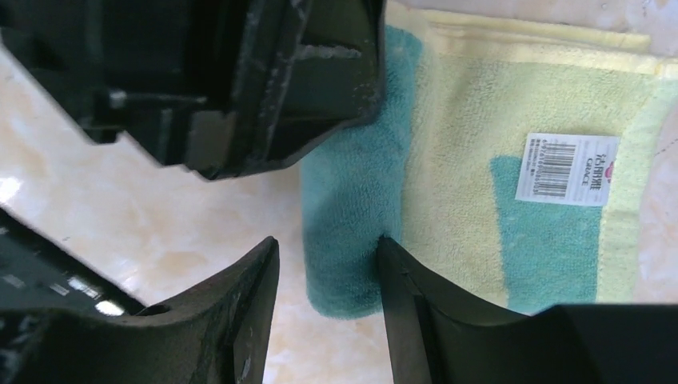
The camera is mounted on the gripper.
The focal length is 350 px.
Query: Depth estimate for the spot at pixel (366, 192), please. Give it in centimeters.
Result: 12.7 centimeters
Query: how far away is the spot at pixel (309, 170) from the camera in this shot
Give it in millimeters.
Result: 129 millimeters
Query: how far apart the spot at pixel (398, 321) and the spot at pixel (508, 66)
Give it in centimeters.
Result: 11.4 centimeters
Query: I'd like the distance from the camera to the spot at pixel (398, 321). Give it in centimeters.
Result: 10.5 centimeters
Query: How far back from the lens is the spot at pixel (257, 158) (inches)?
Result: 2.4 inches
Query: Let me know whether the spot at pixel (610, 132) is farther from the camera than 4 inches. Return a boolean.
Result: true
